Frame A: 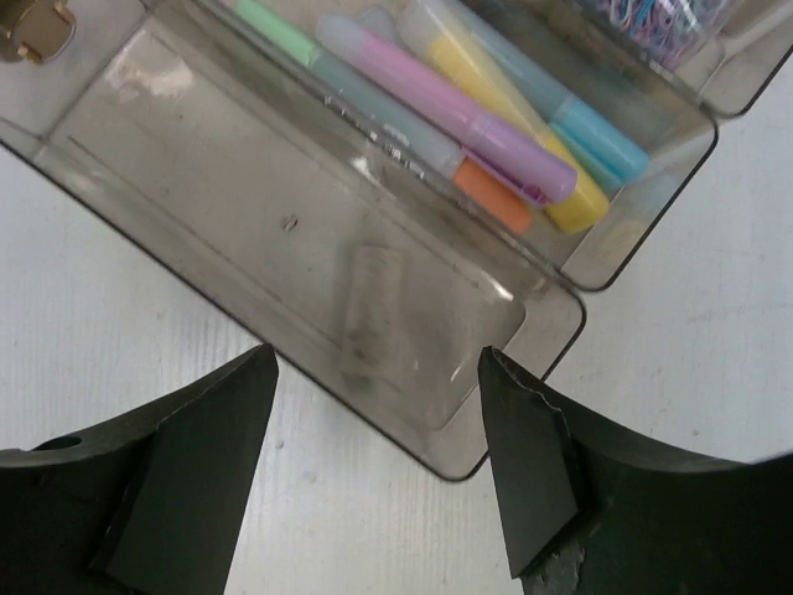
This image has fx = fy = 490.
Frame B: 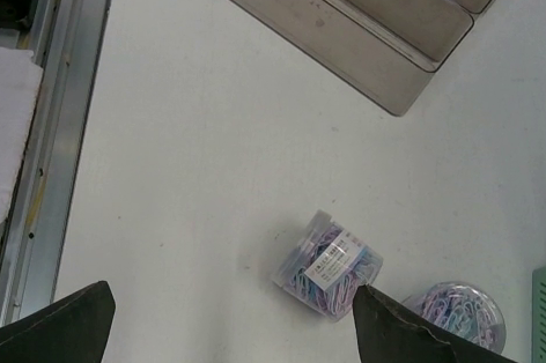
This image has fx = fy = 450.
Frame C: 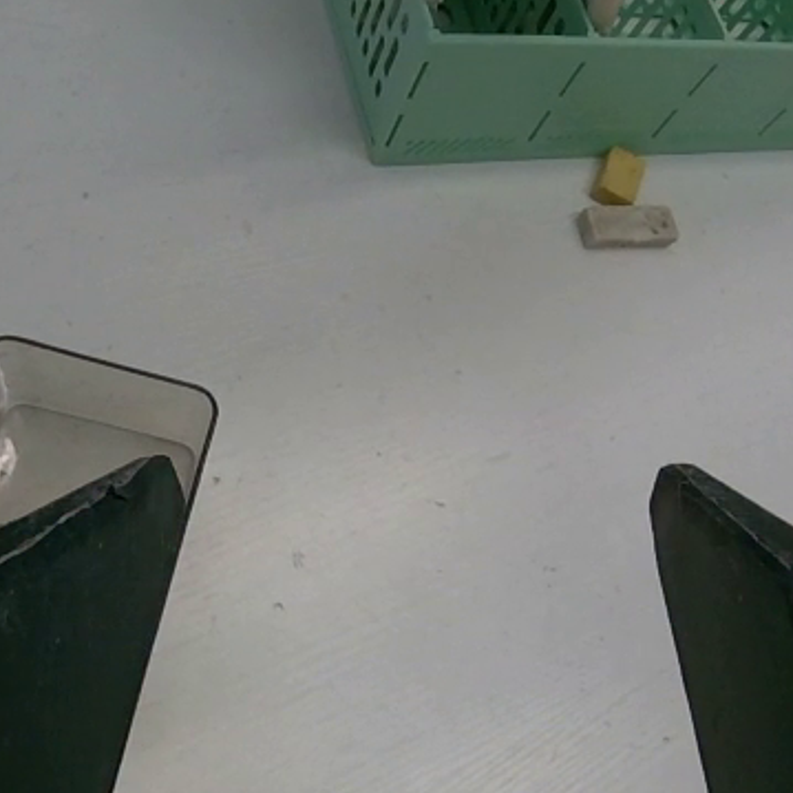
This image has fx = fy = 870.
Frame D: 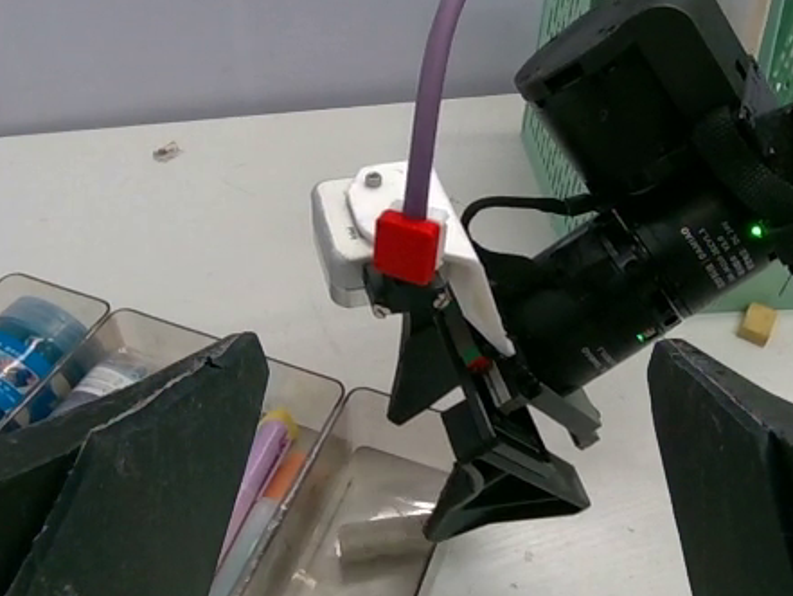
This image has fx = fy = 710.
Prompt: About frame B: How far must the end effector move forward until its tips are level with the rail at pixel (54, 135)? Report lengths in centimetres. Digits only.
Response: 21.2

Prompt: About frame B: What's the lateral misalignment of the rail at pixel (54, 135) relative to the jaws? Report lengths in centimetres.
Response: left by 15.1

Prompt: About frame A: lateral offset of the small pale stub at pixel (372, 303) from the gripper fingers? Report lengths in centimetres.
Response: left by 0.5

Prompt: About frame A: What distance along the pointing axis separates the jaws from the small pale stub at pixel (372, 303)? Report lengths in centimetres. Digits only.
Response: 5.8

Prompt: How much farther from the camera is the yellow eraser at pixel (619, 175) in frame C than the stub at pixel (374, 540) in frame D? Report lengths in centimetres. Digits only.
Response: 6.4

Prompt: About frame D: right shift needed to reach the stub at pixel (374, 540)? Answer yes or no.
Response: No

